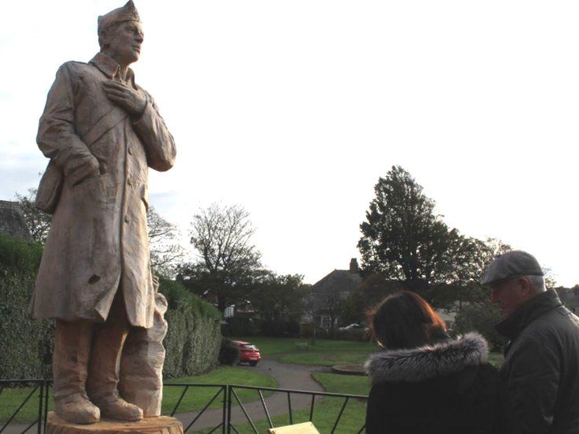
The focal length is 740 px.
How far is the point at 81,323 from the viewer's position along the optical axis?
4.78m

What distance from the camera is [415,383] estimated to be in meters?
3.24

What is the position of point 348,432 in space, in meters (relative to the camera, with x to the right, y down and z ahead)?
(1.20, 4.42, 15.22)

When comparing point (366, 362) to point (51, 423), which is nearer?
point (366, 362)

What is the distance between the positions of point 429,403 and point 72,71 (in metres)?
3.40

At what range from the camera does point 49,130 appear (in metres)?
4.97

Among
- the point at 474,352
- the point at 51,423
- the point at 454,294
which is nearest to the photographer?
the point at 474,352

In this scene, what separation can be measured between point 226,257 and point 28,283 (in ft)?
143

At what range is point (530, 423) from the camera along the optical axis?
3.36m

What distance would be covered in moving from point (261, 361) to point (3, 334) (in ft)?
78.5

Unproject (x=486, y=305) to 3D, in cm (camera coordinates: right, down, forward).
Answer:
(1117, 502, 4257)

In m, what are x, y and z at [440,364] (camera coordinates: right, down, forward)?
(0.64, 0.63, 3.21)

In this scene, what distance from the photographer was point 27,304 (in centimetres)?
1980

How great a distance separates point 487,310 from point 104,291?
37864 millimetres

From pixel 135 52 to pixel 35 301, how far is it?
1933 mm

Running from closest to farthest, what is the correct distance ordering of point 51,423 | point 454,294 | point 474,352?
point 474,352 → point 51,423 → point 454,294

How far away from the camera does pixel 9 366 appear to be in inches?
753

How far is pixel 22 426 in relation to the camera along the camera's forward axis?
545 inches

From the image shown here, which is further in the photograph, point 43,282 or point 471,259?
point 471,259

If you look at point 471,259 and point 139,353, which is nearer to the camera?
point 139,353

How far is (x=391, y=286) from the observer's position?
2528 inches

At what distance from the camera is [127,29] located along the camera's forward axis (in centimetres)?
533

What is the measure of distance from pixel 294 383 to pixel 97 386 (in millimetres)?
23746
